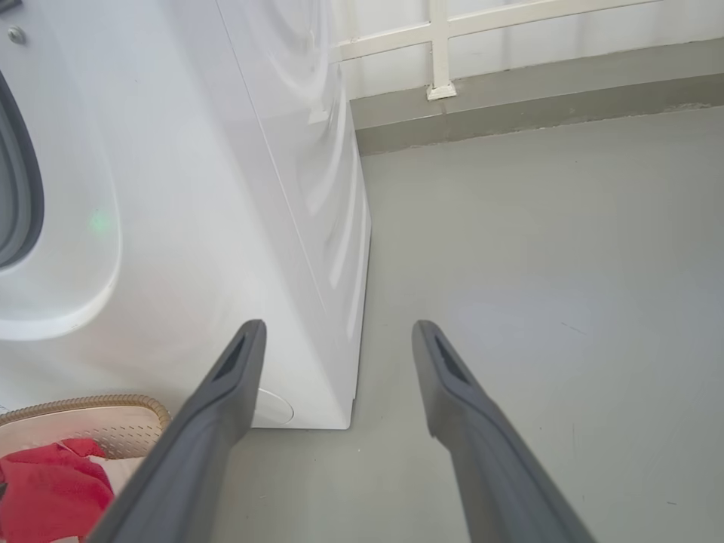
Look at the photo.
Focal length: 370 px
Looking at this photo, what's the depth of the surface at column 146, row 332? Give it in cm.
29.3

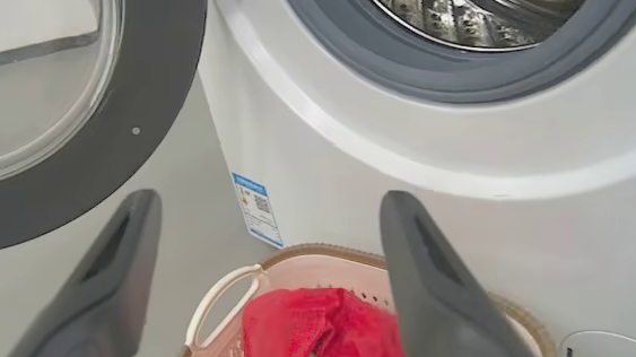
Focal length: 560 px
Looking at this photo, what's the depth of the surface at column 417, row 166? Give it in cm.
49.3

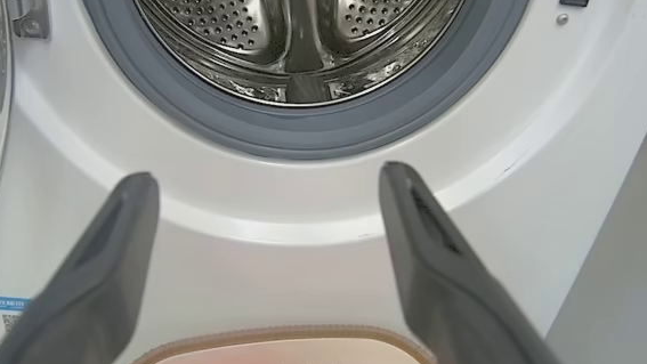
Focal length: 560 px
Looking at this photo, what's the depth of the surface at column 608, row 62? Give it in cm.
41.1

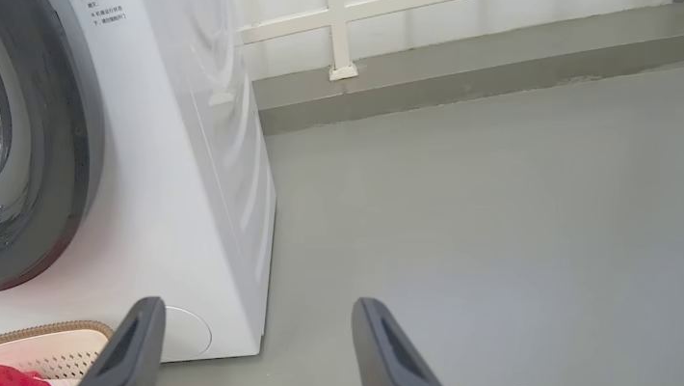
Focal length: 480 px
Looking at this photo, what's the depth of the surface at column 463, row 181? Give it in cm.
87.6

